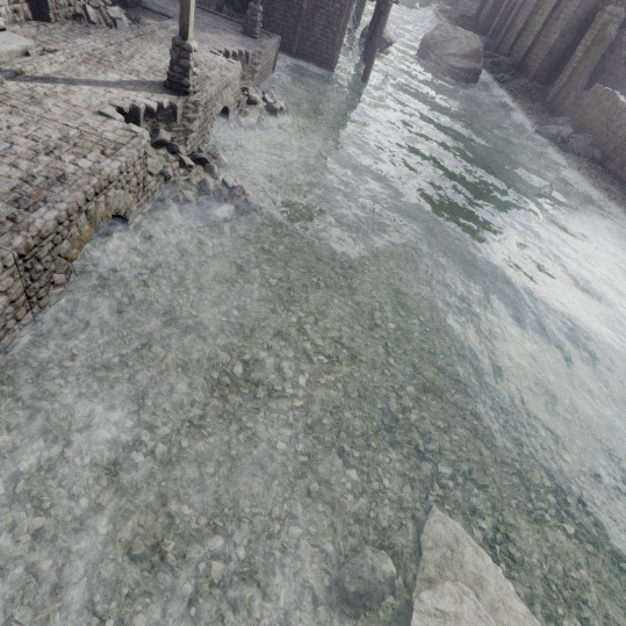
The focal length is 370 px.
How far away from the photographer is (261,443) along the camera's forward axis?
6.45 m

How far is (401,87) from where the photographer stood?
29.1 meters

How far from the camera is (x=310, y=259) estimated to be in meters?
10.5

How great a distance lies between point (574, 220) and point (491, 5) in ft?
164

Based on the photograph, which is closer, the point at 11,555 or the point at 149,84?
the point at 11,555

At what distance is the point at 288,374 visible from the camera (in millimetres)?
7635

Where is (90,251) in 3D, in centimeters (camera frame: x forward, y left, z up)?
(767, 470, 129)

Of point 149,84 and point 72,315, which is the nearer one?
point 72,315

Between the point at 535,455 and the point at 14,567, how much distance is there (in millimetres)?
9503

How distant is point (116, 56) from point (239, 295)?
9.09 metres

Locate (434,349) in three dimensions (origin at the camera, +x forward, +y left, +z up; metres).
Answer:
(9.83, -3.17, -0.94)

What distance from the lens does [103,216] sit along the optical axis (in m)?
7.13

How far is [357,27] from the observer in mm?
37531

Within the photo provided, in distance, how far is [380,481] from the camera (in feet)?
22.4

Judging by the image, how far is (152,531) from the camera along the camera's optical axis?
200 inches

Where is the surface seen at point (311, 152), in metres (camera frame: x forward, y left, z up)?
(15.39, 0.08, 6.65)

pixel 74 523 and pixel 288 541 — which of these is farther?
pixel 288 541

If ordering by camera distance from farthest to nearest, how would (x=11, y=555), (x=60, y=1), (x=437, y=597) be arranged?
(x=60, y=1), (x=437, y=597), (x=11, y=555)

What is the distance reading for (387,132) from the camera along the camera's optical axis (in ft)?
67.8

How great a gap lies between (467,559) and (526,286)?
1052 centimetres

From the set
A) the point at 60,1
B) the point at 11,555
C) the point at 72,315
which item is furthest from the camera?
the point at 60,1

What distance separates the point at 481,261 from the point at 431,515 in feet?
33.1

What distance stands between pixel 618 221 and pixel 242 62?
20.9 m
